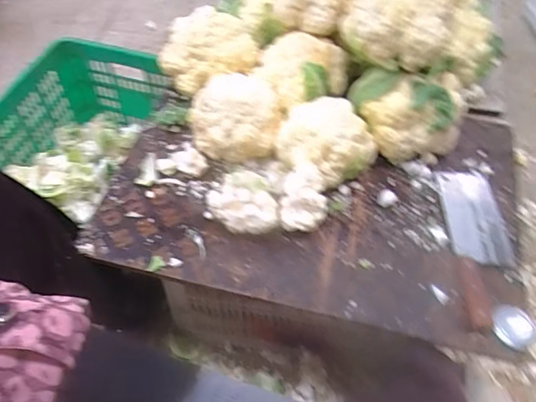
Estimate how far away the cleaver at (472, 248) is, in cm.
74.7
